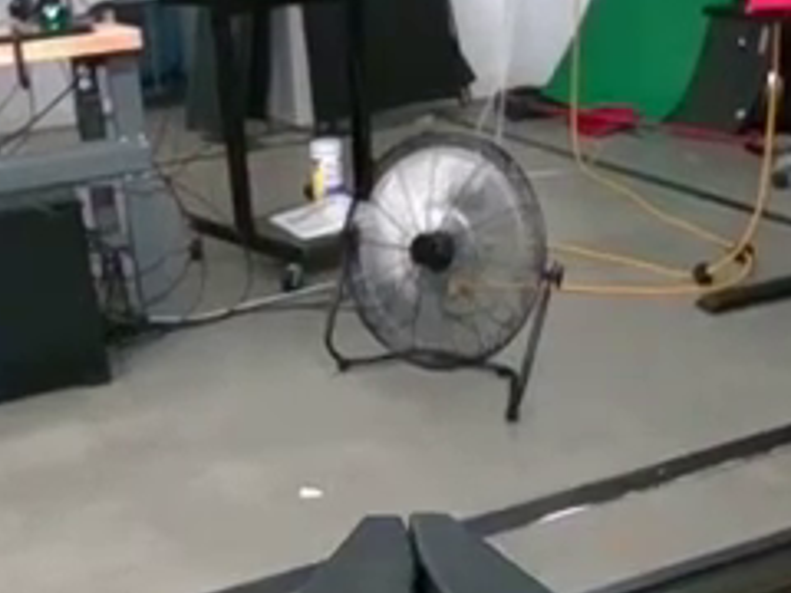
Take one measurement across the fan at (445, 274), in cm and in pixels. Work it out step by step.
Real size ≈ 51.6 cm
Edges: (418, 364), (487, 141)
Apparent size = √((487 − 418)² + (364 − 141)²) = 233 px
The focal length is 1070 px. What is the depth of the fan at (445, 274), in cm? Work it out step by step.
Depth = focal length × real size ÷ apparent size = 1070 × 51.6 ÷ 233 = 237.0 cm
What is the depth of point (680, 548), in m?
1.805
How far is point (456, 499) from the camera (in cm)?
201.9
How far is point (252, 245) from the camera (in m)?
3.318
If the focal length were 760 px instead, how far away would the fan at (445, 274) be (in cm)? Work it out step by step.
Depth = focal length × real size ÷ apparent size = 760 × 51.6 ÷ 233 = 168.3 cm
